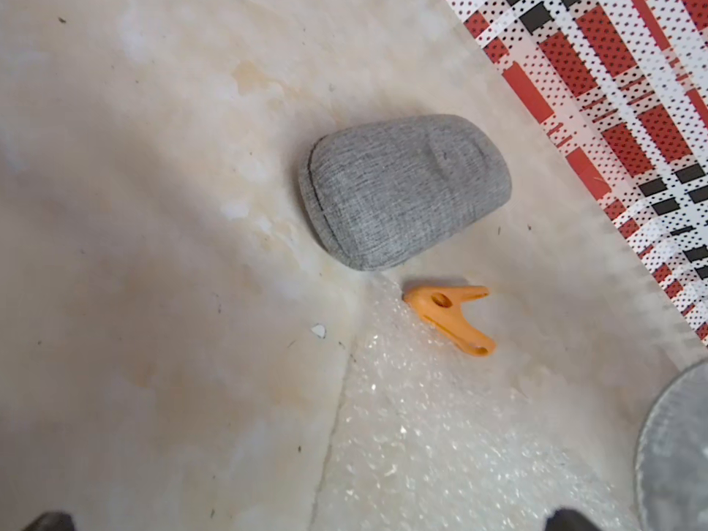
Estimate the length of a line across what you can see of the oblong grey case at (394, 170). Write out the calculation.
Physical span ~ 5.7 cm
Edges: (369, 123), (434, 244)
Span in the image = sqrt((434 - 369)**2 + (244 - 123)**2) = 137 px
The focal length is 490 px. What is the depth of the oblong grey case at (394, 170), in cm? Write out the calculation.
Depth = focal length * physical span / span in the image = 490 * 5.7 / 137 = 20.4 cm
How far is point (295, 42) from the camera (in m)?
0.254
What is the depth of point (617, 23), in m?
0.428
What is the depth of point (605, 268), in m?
0.440
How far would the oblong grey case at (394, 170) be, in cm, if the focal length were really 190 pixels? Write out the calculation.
Depth = focal length * physical span / span in the image = 190 * 5.7 / 137 = 7.9 cm
